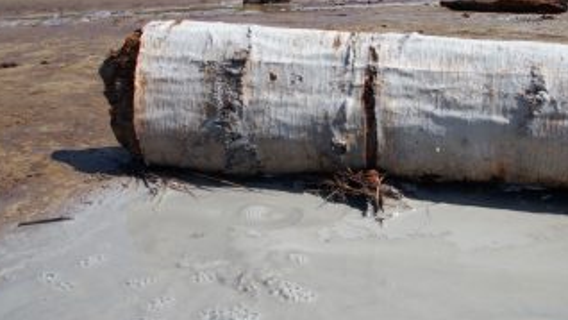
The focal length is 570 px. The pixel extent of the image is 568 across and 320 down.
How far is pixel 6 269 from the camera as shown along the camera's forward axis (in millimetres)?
2649

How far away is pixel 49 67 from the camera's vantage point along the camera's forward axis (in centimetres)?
705

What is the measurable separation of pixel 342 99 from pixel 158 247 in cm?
121

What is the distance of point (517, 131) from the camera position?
282 centimetres

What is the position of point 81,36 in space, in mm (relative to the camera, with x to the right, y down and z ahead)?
(-3076, -1873, 9470)

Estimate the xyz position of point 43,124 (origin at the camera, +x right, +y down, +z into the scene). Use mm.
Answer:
(-1851, -261, 4767)

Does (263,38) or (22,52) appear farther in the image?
(22,52)

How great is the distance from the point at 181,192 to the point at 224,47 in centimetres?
85

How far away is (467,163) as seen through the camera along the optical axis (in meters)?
2.95

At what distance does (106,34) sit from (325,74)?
287 inches

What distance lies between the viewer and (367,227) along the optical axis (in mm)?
2779

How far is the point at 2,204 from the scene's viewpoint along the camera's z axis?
10.9 feet

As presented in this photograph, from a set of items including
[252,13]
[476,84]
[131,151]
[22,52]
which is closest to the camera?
[476,84]

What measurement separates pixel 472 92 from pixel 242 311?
1.65 meters

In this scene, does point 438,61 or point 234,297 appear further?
point 438,61

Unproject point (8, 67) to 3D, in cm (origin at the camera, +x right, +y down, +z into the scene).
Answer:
(-314, -104, 715)

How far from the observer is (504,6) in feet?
37.0

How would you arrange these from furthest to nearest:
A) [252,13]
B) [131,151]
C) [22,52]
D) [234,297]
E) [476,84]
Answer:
1. [252,13]
2. [22,52]
3. [131,151]
4. [476,84]
5. [234,297]

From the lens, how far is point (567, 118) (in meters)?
2.74

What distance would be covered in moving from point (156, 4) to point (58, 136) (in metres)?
11.3

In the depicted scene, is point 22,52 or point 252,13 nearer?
point 22,52

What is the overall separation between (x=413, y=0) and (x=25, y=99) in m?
11.6

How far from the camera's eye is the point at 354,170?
3.14 meters
